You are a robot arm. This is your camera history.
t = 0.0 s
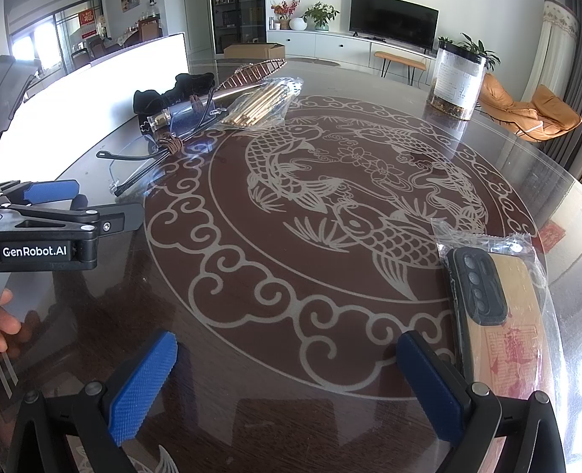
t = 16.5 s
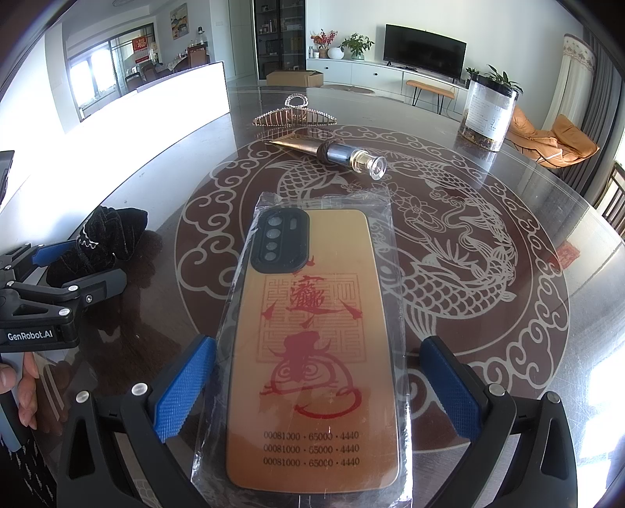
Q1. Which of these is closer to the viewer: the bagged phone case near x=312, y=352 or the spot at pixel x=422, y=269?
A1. the bagged phone case near x=312, y=352

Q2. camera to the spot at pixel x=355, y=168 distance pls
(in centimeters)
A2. 19.2cm

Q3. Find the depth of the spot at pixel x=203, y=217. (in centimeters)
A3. 17.8cm

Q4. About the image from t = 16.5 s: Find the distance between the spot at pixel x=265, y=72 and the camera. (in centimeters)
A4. 257.8cm

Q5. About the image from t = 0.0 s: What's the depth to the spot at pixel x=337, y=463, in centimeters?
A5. 7.7cm

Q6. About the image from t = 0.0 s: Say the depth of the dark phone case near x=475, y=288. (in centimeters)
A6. 12.0cm

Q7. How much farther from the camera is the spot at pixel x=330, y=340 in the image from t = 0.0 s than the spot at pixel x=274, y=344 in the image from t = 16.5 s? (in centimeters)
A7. 2.6cm

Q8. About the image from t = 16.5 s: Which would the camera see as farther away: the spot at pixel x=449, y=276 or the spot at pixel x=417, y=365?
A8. the spot at pixel x=449, y=276

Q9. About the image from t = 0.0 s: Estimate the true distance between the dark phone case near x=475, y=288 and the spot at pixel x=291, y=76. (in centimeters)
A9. 42.5cm

